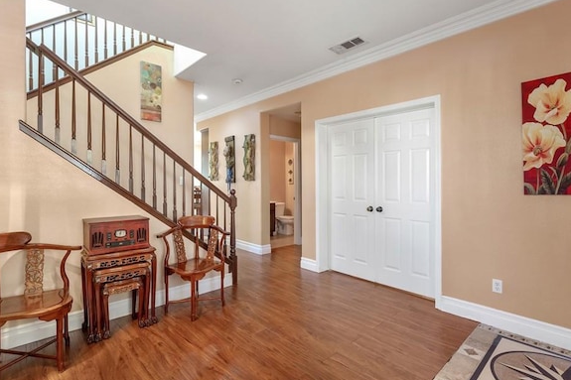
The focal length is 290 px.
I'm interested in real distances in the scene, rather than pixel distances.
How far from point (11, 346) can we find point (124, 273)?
93 centimetres

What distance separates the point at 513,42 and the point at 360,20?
133 centimetres

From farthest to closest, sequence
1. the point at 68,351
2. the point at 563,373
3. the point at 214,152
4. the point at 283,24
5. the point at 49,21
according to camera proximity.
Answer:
the point at 214,152 > the point at 49,21 > the point at 283,24 > the point at 68,351 > the point at 563,373

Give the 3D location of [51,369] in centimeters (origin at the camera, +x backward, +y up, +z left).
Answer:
(-205, -125, 162)

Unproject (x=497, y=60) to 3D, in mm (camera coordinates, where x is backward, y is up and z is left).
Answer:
(-2475, 1165, -1895)

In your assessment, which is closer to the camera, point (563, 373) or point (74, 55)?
point (563, 373)

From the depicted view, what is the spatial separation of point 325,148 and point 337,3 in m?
1.97

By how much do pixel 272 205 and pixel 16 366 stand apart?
5.16 metres

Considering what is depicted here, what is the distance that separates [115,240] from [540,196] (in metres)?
3.59

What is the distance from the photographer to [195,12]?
2.58 metres

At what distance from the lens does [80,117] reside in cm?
344

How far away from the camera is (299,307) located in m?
2.99

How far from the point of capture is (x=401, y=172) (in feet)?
10.9

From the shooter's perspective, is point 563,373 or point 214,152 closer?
point 563,373

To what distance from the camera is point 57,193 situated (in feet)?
8.25

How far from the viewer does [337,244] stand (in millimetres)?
4105

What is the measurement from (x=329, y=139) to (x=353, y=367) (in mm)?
2904

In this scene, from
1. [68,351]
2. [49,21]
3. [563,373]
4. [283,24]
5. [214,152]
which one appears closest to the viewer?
[563,373]

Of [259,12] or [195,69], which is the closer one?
[259,12]

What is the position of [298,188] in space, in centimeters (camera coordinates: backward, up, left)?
(-595, 4, -28)

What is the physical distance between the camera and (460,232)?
2.73 meters

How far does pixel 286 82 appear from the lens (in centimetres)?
438

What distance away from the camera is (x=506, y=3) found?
235 cm
